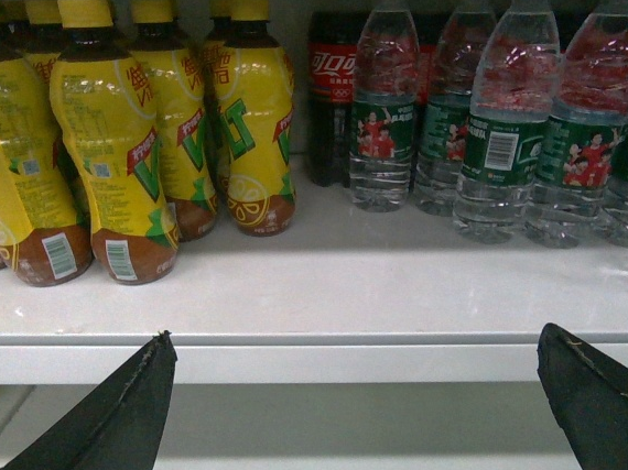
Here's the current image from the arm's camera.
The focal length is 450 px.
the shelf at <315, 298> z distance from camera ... 34.2cm
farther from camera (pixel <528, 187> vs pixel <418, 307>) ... pixel <528, 187>
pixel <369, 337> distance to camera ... 30.6cm
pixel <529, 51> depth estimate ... 34.3cm
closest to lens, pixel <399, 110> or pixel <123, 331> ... pixel <123, 331>
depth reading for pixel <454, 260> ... 39.2cm
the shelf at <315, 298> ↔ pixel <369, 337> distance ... 5.7cm
